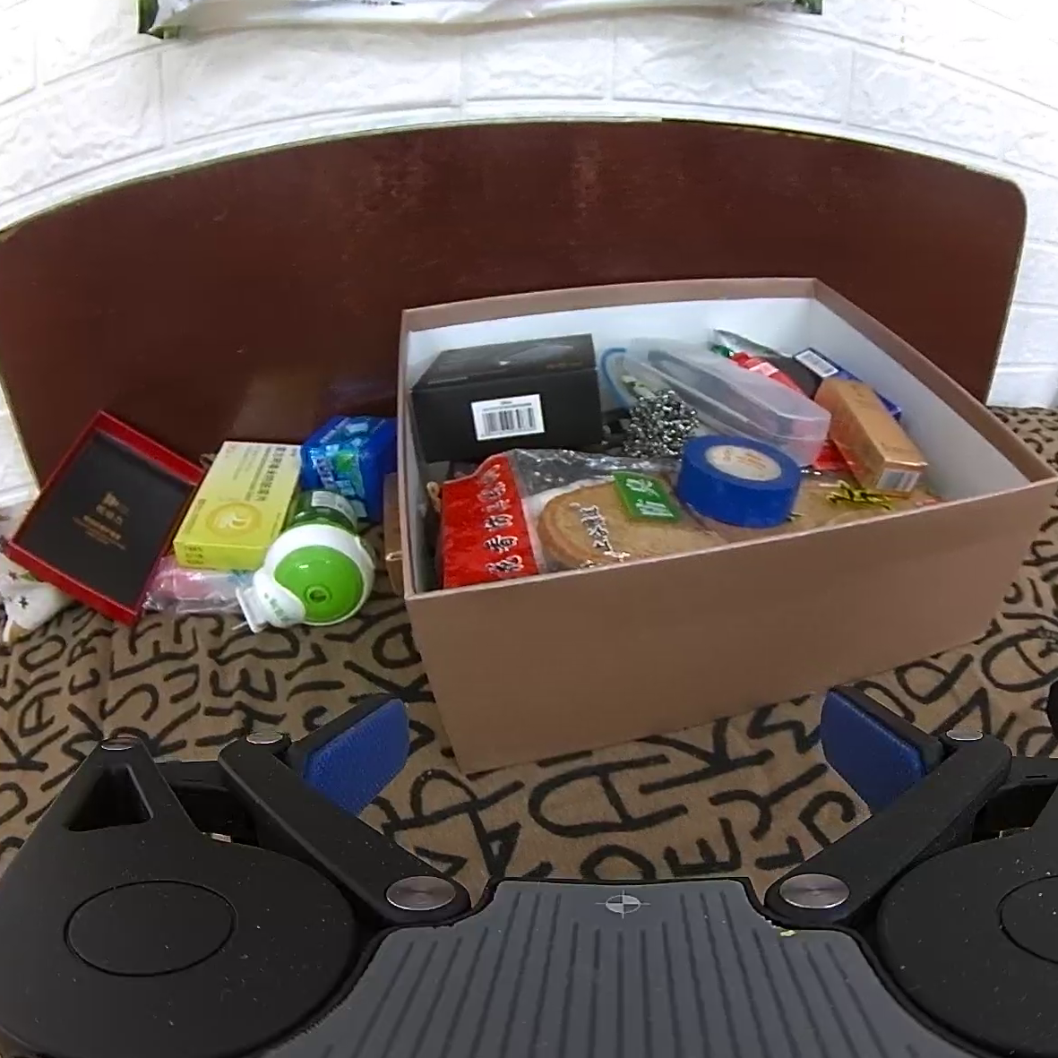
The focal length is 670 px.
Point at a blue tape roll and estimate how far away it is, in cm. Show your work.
Location: (738, 480)
Opposite edges: (679, 466), (798, 496)
Apparent span = √((798 - 679)² + (496 - 466)²) = 123 px
Physical span ≈ 5.7 cm
Depth = focal length · physical span / apparent span = 670 · 5.7 / 123 = 31.0 cm
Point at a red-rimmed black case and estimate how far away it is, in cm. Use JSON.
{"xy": [102, 516], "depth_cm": 35.5}
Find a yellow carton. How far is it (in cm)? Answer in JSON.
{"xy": [236, 503], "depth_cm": 37.3}
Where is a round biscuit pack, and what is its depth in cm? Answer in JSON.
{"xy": [590, 529], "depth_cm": 26.9}
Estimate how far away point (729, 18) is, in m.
0.372
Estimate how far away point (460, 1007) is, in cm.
4.5
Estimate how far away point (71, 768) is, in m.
0.254
